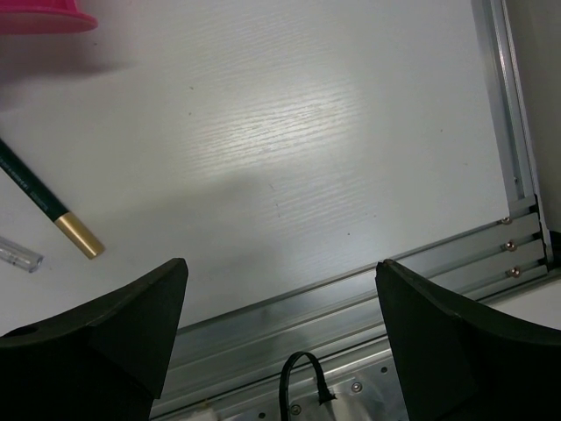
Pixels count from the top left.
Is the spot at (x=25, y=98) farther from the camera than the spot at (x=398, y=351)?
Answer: yes
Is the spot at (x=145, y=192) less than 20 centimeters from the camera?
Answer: no
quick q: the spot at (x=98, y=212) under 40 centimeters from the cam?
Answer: yes
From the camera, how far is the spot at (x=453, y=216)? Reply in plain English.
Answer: Roughly 32.2 centimeters.
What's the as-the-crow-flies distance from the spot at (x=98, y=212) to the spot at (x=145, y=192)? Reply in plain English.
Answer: About 4.0 centimeters, straight-line.
